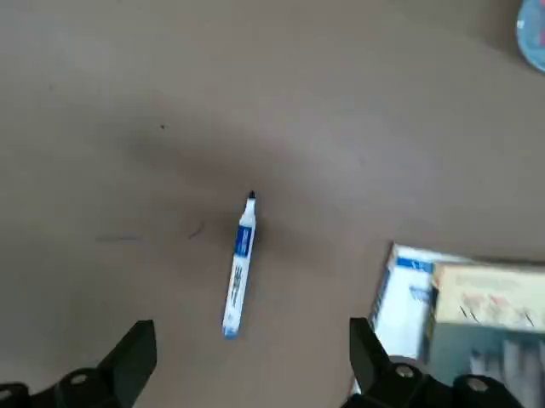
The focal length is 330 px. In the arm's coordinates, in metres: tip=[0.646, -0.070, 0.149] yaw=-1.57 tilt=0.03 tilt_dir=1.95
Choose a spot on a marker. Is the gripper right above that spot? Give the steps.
Marker: at (240, 270)
Going straight down, the gripper lands at: (269, 244)
Gap right in the image ≈ -0.026 m
Gap up in the image ≈ -0.021 m
Image right, in the arm's axes = (cos(yaw), sin(yaw)) = (cos(-1.57), sin(-1.57)) = (0.001, -1.000)
Image up, in the arm's axes = (-sin(yaw), cos(yaw)) = (1.000, 0.001)
Move = gap right × image right + gap up × image up = -0.026 × (0.001, -1.000) + (-0.021) × (1.000, 0.001) = (-0.021, 0.026) m
New position = tip + move = (0.646, -0.070) + (-0.021, 0.026) = (0.625, -0.044) m
Distance to move = √((-0.021)² + 0.026²) = 0.033 m
Lined up (within 0.02 m)? 0.033 ≥ 0.02, so no
